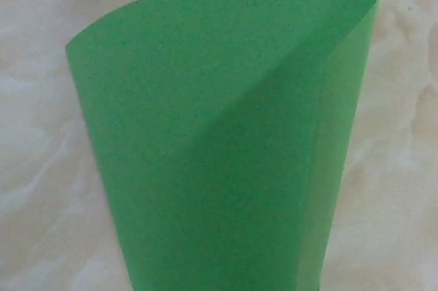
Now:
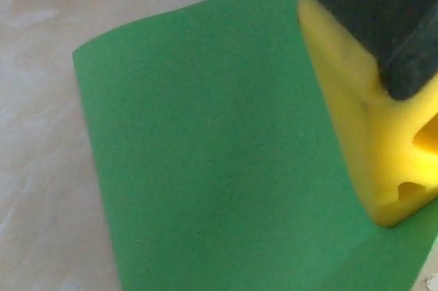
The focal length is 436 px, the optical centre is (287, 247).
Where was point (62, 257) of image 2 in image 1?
[91, 232]
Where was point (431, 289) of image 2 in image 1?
out of view
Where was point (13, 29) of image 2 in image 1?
out of view
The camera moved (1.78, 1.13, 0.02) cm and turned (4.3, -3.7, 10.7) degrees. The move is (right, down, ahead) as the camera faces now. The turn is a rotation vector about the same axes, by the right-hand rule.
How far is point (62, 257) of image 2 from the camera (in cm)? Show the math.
Same point in image 1: (91, 232)
Lens distortion: small
With the camera's turn undone = (91, 232) rotated by (-4.3, 3.7, -10.7) degrees = (127, 298)
Parallax in x = 127 − 62 = 65 px
Pixels from centre = 127 − 287 = -160 px
Depth = (focal length × move right − pixels from centre × move ahead) ÷ parallax = (436 × 1.78 − (-160) × 0.02) ÷ 65 = (776.08 − (-3.2)) ÷ 65 = 779.28 ÷ 65 = 12.0 cm
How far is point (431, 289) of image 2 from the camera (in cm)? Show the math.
Same point in image 1: out of view, so can't triangulate
Estimated depth ≈ 10.6 cm
